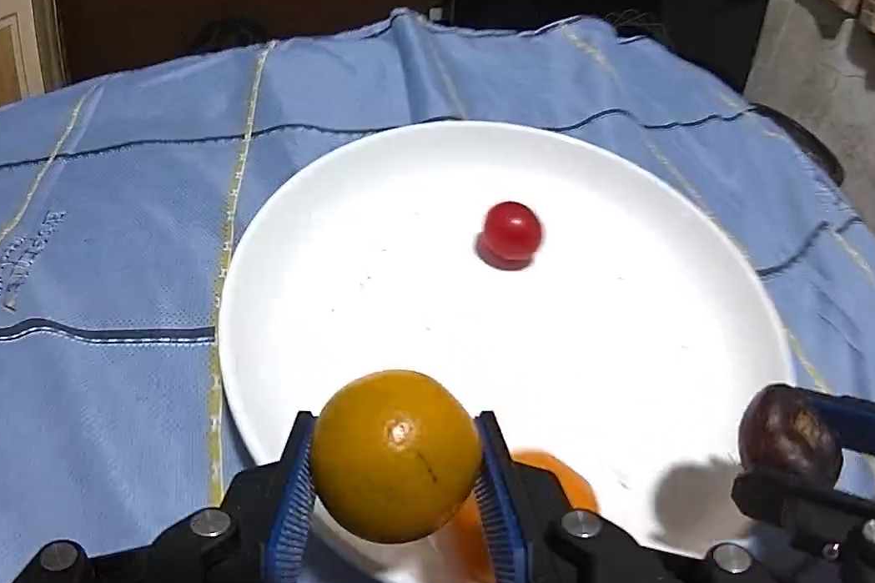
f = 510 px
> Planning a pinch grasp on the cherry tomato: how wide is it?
3.0 cm
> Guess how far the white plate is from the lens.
24.8 cm
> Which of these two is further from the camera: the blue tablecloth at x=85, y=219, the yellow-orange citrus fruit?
The blue tablecloth
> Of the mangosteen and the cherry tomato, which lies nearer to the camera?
The mangosteen
